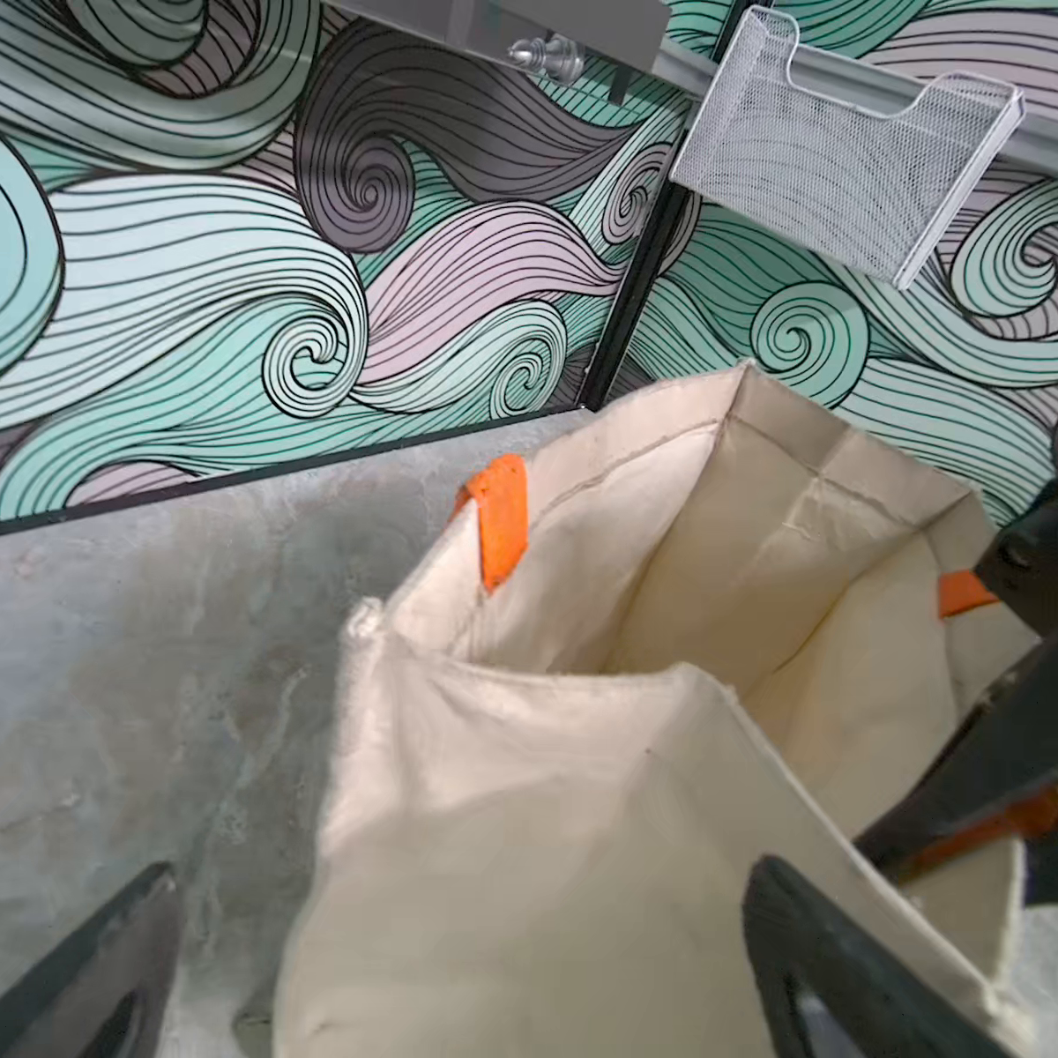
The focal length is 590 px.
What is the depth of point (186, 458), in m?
0.538
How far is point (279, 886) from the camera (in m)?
0.305
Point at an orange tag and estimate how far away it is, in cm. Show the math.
Location: (495, 487)
Edge pixels: (489, 464), (493, 591)
Size in the image = √((493 − 489)² + (591 − 464)²) = 127 px
True size ≈ 4.1 cm
Distance = focal length × true size ÷ size in the image = 590 × 4.1 ÷ 127 = 19.0 cm
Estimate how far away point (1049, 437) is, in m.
0.571
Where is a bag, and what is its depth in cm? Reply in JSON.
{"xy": [701, 689], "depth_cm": 13.5}
